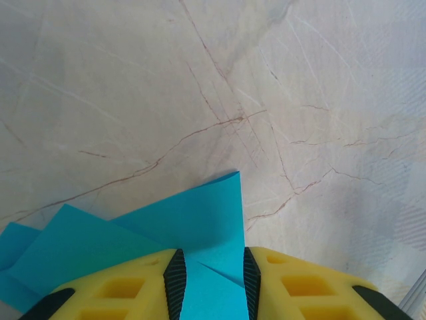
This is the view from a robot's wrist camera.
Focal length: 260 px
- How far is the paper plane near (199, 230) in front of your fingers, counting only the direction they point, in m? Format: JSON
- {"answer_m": 0.007}
